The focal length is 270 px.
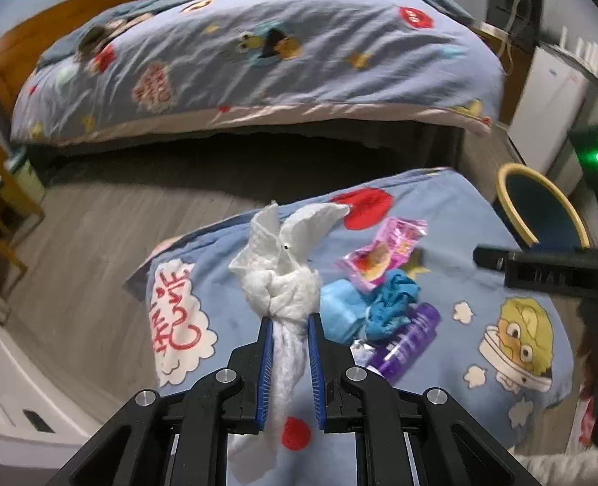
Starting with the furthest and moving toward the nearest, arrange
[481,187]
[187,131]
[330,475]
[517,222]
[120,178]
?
[120,178] → [481,187] → [187,131] → [517,222] → [330,475]

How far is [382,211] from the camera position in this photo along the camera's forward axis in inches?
13.95

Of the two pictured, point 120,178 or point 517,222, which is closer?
point 517,222

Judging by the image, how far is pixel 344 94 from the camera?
457mm

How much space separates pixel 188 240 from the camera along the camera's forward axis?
0.324 meters

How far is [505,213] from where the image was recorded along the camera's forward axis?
1.105ft

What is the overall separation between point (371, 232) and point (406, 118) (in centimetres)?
25.3

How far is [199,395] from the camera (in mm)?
61

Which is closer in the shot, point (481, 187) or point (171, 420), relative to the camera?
point (171, 420)

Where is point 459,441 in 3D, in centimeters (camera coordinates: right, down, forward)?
(4.3, 5.1, 4.5)

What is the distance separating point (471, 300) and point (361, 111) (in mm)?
380

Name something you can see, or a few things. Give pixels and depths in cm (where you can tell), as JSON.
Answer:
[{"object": "bin", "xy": [542, 216]}, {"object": "purple bottle", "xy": [411, 341], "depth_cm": 22.7}, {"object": "light blue pack", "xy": [337, 315], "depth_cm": 24.3}, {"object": "crumpled white paper towel", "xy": [281, 276], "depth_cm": 12.0}, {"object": "blue cartoon-print cloth", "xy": [451, 354], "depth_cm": 24.1}, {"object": "white cabinet", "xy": [551, 100]}]

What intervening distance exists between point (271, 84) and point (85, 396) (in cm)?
83.4

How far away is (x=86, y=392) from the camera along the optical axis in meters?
0.395

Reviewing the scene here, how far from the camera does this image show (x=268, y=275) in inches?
4.63

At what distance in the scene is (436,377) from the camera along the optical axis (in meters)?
0.228

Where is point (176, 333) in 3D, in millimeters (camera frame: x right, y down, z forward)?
(-130, 95, 249)

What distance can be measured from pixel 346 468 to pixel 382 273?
205 millimetres
